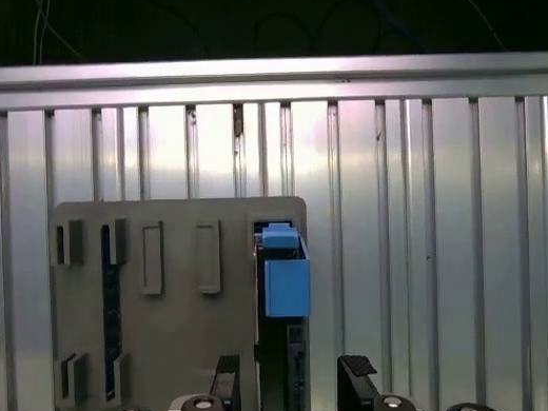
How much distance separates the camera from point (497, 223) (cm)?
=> 35.8 centimeters
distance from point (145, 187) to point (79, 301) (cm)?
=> 10.9 centimeters
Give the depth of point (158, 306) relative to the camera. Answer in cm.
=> 33.9 centimeters
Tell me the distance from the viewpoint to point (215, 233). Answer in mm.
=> 330 millimeters
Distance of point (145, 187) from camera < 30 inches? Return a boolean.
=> true
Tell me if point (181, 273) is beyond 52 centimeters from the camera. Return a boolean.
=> false
